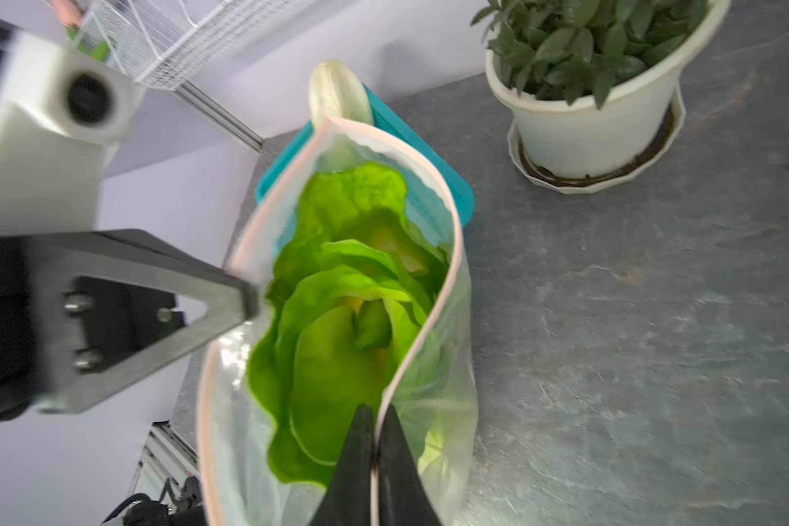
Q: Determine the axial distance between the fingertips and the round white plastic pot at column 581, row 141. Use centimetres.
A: Around 23 centimetres forward.
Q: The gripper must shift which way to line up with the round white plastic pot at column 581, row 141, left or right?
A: Easy: right.
